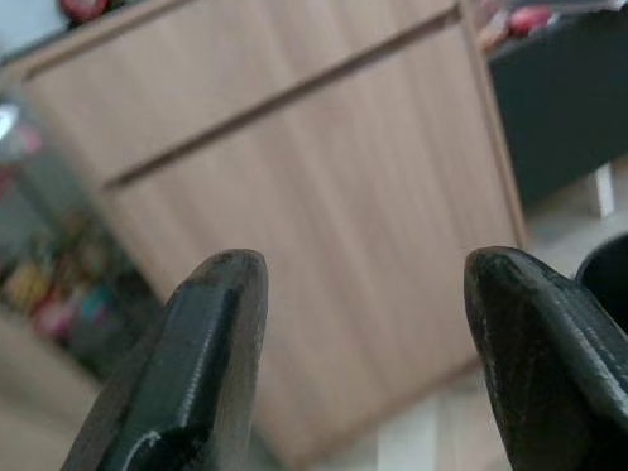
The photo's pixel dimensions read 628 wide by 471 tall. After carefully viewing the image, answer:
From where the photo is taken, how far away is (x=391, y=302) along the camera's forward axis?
83.0 cm

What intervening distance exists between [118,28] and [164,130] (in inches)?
4.71

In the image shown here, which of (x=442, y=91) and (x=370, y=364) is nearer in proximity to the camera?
(x=442, y=91)

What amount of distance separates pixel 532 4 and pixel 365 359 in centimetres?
77.3

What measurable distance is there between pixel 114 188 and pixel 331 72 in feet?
0.994

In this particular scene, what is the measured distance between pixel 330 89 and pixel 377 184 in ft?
0.515

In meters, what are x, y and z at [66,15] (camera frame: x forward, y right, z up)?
(0.943, -0.455, 0.404)

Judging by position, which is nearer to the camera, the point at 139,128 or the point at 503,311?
the point at 503,311

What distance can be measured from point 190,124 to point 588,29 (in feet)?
2.444

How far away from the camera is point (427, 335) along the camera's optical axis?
88.7 centimetres

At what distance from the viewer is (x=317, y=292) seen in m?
0.775

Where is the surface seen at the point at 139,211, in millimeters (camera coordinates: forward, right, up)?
(638, -216, 29)

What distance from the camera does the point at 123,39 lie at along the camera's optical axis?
21.82 inches

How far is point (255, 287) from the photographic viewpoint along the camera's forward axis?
88mm

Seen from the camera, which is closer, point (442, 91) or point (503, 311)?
point (503, 311)

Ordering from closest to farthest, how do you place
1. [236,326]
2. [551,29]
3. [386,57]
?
[236,326], [386,57], [551,29]

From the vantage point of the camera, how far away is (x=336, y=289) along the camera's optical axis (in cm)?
78.5

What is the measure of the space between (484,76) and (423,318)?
1.320ft

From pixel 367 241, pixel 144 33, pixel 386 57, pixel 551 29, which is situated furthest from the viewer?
pixel 551 29

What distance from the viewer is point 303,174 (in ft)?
2.265

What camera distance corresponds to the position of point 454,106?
72.1 cm

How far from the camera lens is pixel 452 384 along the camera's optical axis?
1.008 meters

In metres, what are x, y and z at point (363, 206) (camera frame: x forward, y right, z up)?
(0.740, 0.072, 0.041)
